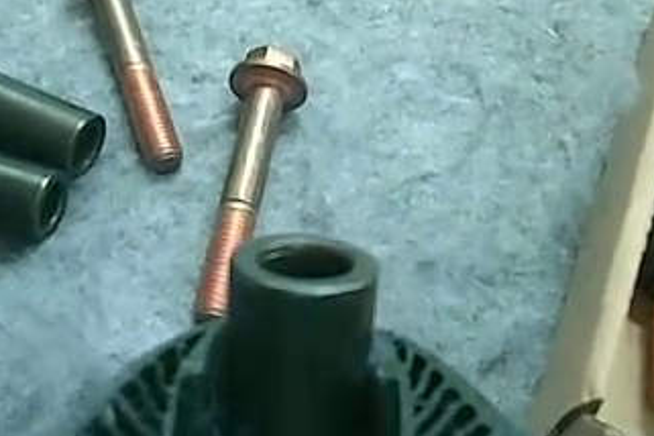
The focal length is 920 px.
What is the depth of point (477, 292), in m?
0.221
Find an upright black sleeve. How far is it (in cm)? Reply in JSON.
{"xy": [302, 382], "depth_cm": 11.4}
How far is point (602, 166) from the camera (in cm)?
24.6
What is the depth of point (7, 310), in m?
0.207
